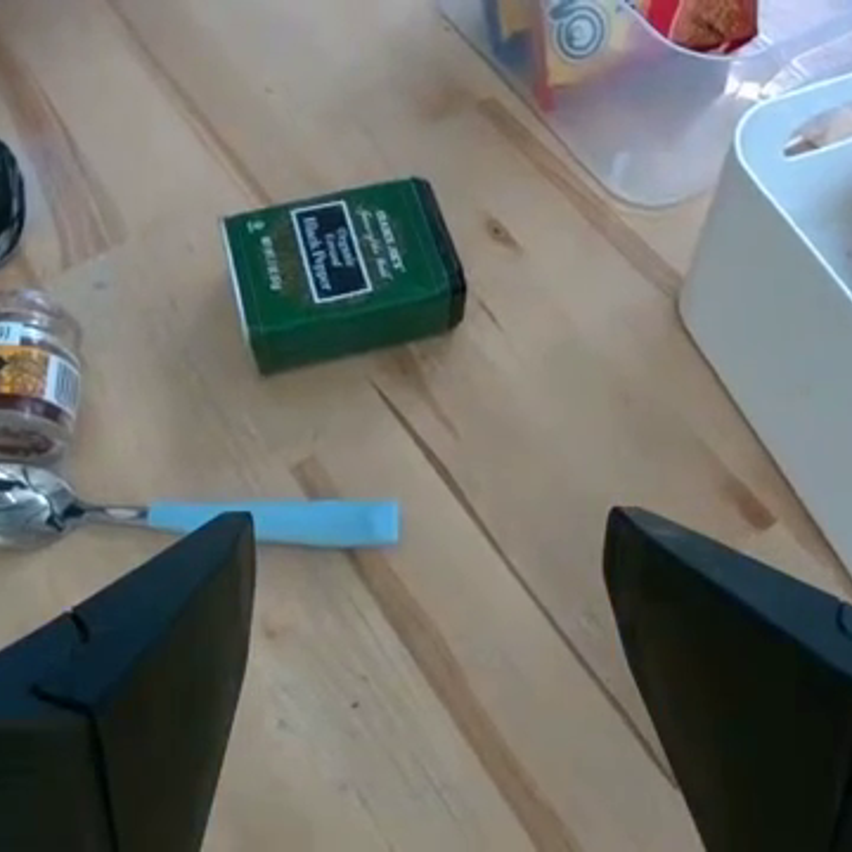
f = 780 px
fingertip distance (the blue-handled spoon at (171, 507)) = 17.6 cm
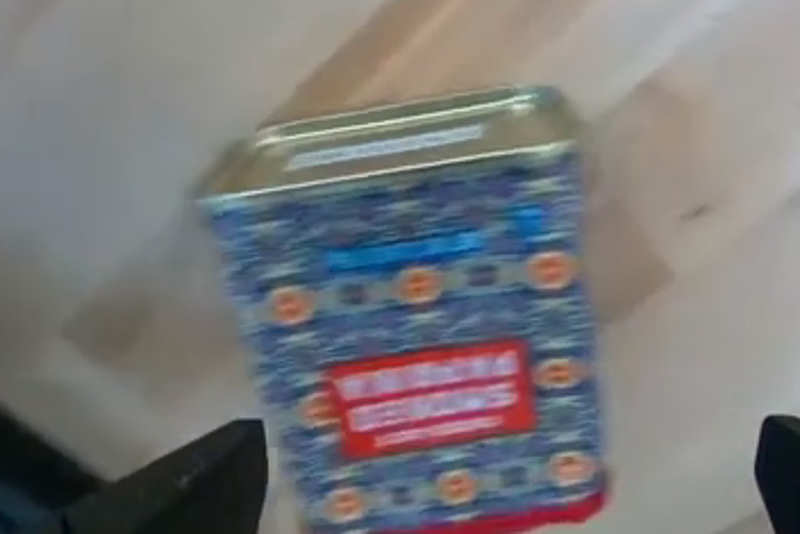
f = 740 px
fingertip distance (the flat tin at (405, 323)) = 2.9 cm
